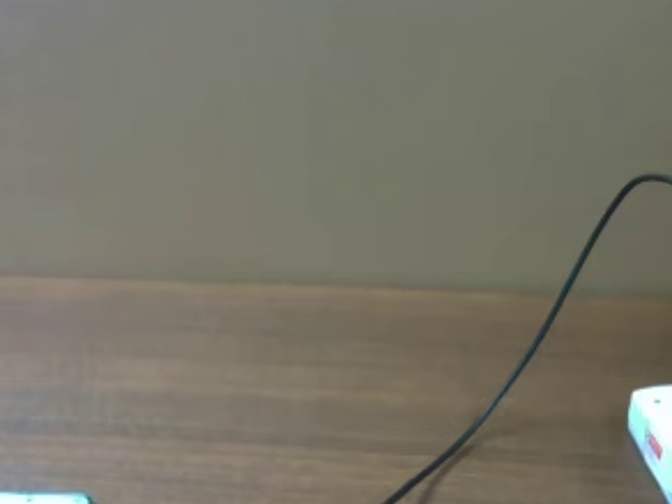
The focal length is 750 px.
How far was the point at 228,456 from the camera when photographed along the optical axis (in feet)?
1.436

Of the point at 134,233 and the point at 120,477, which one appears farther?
the point at 134,233

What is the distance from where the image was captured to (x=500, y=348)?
53.2cm

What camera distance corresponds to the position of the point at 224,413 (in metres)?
0.482

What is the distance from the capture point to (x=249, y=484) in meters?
0.410

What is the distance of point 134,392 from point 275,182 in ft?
0.714

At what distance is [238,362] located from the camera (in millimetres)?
544

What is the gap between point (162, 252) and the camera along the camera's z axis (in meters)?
0.697

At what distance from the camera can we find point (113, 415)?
19.30 inches

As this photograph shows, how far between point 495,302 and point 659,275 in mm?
144

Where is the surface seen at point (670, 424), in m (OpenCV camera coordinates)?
(0.161, 0.083, 0.334)

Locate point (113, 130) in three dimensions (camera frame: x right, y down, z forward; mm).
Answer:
(-178, -99, 666)

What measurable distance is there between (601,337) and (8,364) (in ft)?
1.403

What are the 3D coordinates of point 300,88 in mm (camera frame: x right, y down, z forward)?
(-25, -128, 617)

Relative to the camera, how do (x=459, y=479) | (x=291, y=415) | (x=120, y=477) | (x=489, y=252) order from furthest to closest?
(x=489, y=252)
(x=291, y=415)
(x=120, y=477)
(x=459, y=479)

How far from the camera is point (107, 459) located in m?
0.447

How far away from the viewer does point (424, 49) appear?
1.918 ft

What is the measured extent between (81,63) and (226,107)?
119 mm

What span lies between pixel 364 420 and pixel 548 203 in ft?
0.843

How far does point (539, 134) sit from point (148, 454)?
369 millimetres

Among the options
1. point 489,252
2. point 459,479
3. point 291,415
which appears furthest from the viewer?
point 489,252

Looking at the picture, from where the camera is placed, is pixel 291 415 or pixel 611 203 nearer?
pixel 291 415

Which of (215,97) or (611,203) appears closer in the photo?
(611,203)
